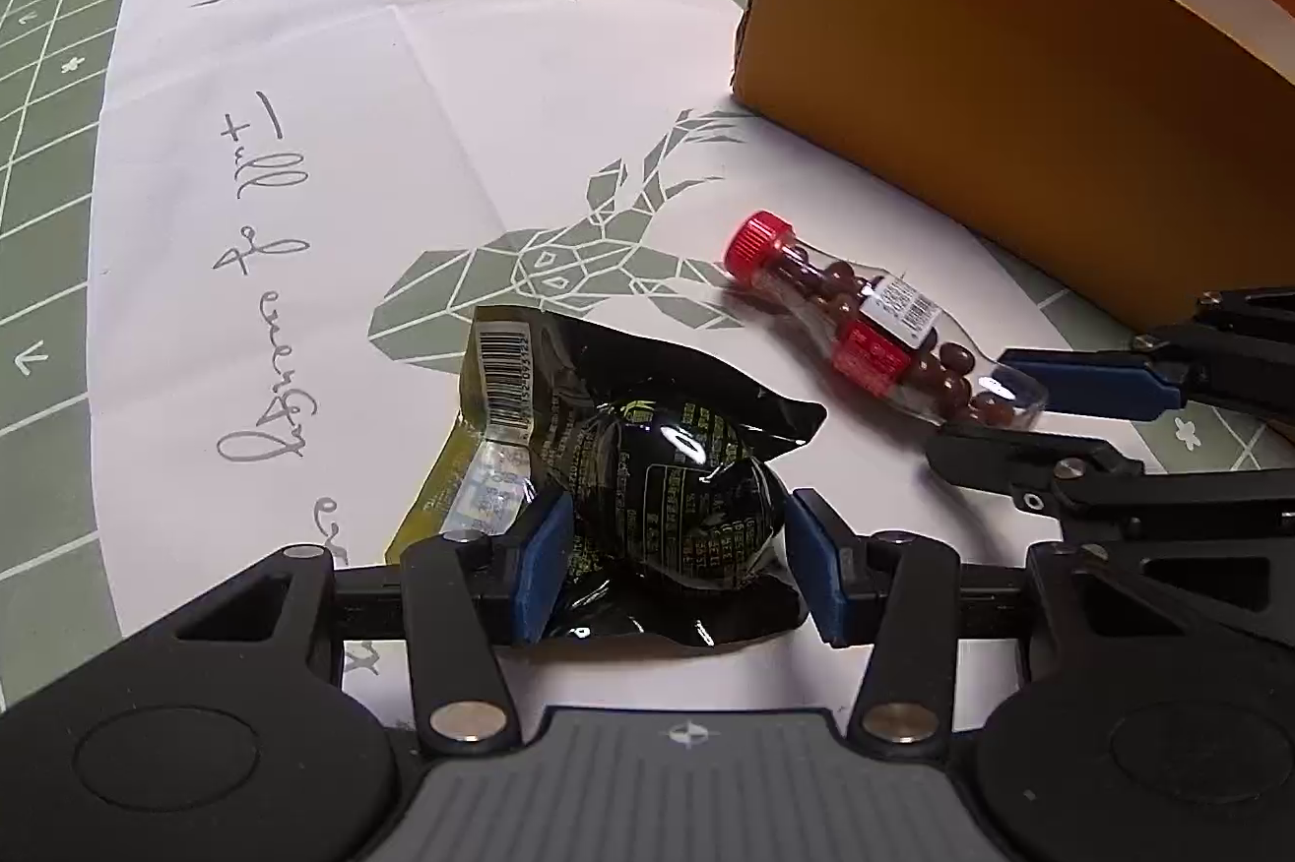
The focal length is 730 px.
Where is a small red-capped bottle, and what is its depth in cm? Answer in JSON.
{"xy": [899, 344], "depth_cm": 18.2}
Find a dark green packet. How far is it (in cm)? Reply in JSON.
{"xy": [659, 438], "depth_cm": 13.3}
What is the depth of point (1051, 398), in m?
0.190
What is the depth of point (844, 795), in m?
0.050
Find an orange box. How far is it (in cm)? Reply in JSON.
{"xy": [976, 16], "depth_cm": 20.0}
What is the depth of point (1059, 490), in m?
0.137
